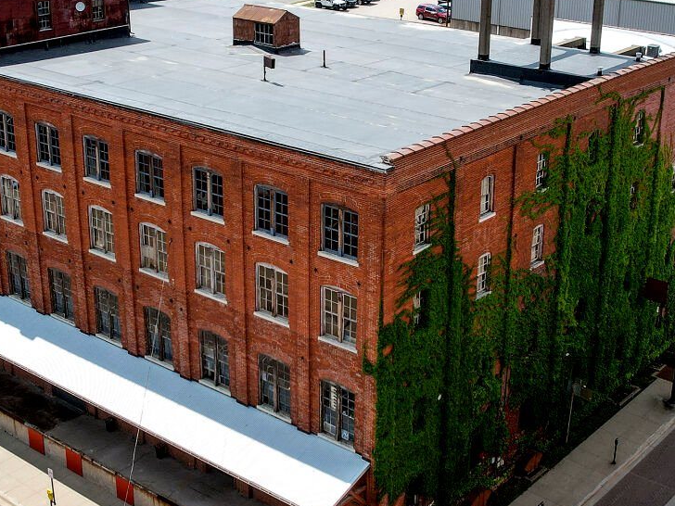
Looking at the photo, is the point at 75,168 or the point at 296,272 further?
the point at 75,168

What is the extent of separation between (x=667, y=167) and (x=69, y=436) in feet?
86.9

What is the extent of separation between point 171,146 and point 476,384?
12955 mm

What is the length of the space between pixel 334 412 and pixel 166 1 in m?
33.0

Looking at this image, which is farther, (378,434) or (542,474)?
(542,474)

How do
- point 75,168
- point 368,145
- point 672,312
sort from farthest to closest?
point 672,312 > point 75,168 > point 368,145

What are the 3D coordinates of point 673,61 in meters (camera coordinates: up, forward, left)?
(7.63, 42.32, -13.38)

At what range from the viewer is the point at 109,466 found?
39.5 metres

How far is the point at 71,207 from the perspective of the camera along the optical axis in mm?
40064

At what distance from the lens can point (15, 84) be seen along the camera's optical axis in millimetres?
40136

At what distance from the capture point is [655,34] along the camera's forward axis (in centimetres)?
7352

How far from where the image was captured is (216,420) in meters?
36.2

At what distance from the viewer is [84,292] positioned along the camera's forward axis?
4105 centimetres

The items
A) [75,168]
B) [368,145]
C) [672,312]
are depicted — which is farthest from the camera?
[672,312]

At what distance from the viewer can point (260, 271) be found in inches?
1362

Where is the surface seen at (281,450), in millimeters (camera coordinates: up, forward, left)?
(-6356, 34513, 1800)

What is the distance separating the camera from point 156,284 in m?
38.2

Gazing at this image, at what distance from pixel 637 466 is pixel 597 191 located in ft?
34.7

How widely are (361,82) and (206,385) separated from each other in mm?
12928

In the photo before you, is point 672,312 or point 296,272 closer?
point 296,272

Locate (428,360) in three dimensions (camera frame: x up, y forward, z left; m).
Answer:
(-3.35, 33.56, -2.87)

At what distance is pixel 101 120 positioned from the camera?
3743 cm

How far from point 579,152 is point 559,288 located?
508cm
